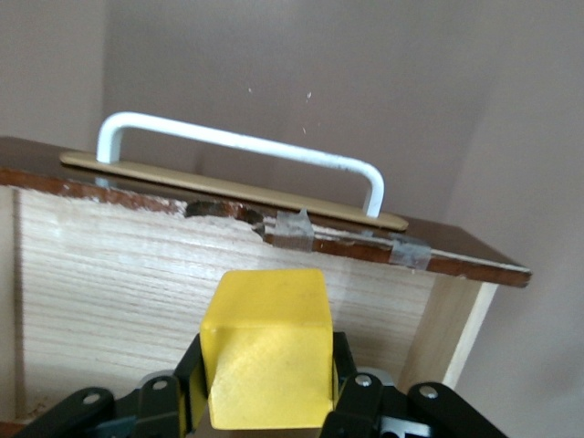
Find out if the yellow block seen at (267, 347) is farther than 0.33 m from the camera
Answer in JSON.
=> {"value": false}
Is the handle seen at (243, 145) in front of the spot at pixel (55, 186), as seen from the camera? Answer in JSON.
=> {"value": false}
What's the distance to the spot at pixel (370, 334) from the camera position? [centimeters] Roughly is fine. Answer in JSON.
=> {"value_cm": 27}
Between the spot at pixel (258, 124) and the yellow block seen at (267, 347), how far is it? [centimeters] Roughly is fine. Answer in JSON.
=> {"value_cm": 25}
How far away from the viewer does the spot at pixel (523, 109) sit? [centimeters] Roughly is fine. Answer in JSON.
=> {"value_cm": 34}
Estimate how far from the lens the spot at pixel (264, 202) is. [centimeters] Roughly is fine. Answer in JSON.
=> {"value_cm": 20}
